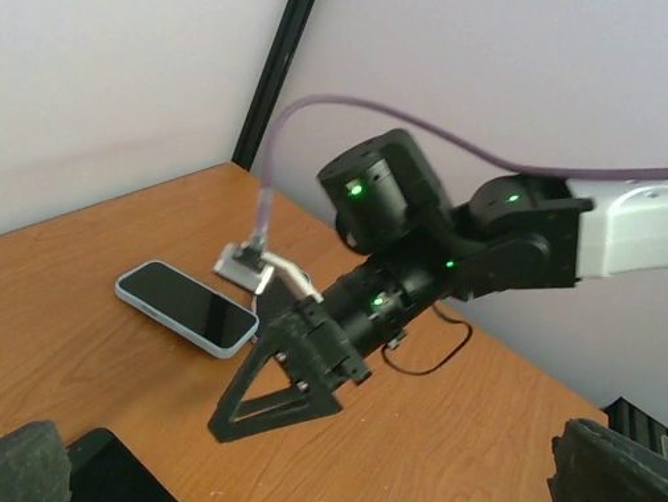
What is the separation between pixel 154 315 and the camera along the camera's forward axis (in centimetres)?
52.5

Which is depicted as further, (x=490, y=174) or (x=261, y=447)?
(x=490, y=174)

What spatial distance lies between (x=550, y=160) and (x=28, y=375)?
67.9 centimetres

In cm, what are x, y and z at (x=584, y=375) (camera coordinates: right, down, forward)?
(38.3, 19.1, 81.0)

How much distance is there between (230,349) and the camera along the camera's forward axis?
0.520 m

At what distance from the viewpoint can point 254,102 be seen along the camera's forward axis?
0.868 metres

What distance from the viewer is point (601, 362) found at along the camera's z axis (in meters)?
0.793

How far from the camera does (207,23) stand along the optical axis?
653mm

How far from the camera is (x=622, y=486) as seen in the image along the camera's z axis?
76 millimetres

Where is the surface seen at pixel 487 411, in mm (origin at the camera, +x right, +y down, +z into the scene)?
(190, 198, 648)

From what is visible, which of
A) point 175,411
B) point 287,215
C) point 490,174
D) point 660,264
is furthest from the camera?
point 287,215

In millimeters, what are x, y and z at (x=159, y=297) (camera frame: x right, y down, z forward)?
(-187, 50, 543)

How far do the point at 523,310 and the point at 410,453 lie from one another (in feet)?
1.216

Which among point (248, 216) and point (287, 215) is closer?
point (248, 216)

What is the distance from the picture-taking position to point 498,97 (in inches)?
28.85

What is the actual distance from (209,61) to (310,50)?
0.190 meters

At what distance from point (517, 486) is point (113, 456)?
1.388 ft

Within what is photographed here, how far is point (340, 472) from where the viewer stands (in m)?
0.483

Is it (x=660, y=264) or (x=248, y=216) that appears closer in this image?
(x=660, y=264)

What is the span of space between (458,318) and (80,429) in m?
0.554

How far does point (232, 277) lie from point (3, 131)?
30.7cm

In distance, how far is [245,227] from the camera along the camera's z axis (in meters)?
0.745

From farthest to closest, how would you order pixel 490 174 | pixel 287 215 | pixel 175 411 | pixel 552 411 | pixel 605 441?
pixel 287 215, pixel 490 174, pixel 552 411, pixel 175 411, pixel 605 441
